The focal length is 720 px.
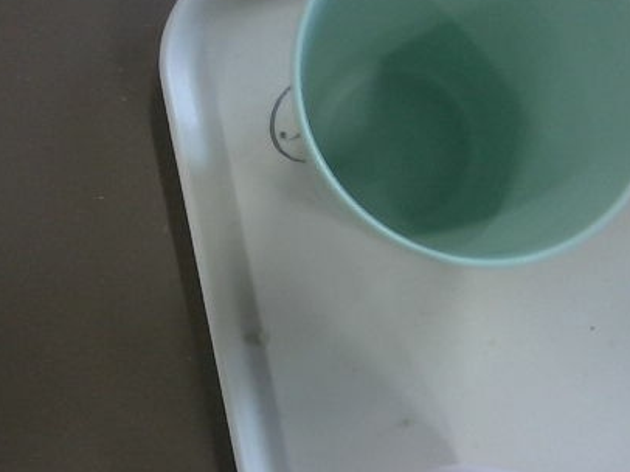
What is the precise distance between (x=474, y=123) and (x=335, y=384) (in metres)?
0.092

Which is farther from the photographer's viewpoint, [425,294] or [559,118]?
[425,294]

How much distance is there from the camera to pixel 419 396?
0.228 meters

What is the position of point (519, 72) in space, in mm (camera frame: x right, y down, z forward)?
(55, -44, 195)

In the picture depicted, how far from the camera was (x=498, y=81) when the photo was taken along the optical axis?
20.7 cm

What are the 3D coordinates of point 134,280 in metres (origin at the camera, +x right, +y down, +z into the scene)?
(-0.055, 0.014, 0.221)

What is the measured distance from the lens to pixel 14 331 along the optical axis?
0.217m

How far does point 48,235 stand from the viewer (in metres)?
0.219

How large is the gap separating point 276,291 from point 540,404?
0.093 metres

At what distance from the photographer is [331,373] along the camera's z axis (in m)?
0.225

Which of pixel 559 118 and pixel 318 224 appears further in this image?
pixel 318 224

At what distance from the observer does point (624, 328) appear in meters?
0.236

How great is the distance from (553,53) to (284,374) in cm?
12.0

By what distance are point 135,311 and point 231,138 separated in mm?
61

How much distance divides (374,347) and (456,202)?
5.2 cm

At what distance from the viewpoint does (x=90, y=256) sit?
0.220 metres

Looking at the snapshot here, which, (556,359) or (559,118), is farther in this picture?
(556,359)

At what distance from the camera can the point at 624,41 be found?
15.8 cm

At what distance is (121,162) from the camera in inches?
8.77

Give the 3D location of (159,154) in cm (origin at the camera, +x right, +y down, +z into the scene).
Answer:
(-4.8, -2.5, 22.4)

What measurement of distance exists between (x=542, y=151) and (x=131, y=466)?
0.495ft
